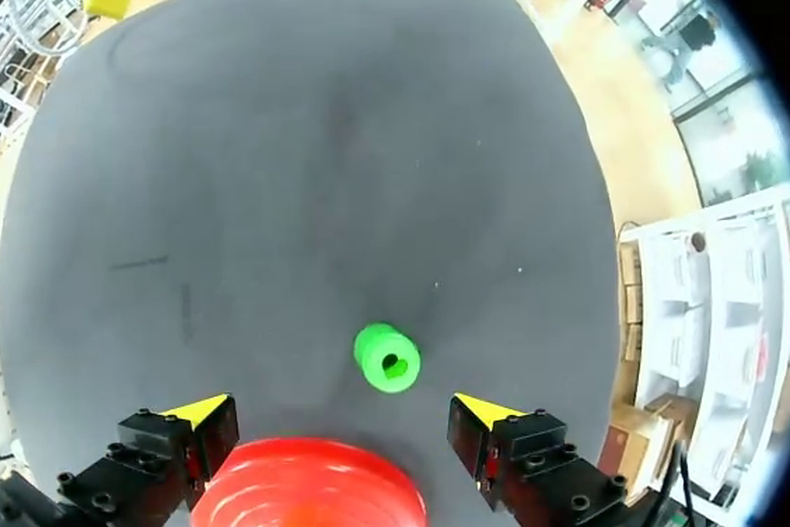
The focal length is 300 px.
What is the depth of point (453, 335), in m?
0.17
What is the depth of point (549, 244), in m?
0.17
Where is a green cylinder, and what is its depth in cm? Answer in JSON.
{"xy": [387, 355], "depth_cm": 11.9}
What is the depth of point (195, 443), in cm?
6.8
